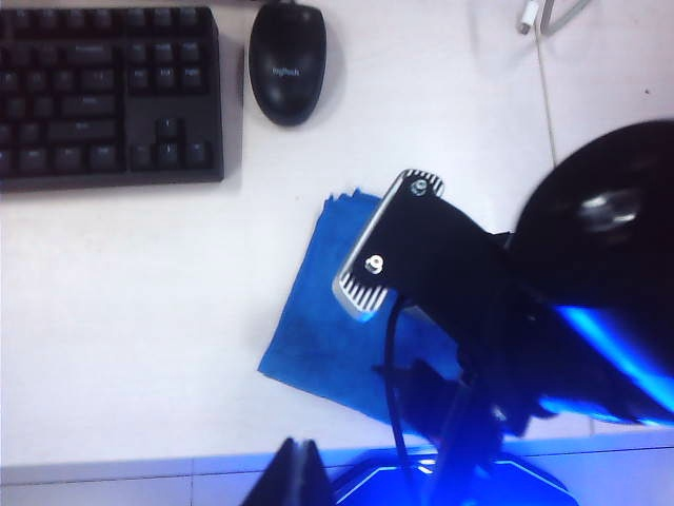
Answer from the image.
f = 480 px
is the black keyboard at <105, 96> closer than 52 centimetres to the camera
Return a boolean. True
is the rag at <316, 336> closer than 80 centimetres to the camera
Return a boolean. True
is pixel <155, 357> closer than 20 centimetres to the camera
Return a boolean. False
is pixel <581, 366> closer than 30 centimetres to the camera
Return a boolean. True
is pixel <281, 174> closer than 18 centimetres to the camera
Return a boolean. False
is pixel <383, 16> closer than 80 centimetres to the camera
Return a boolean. True
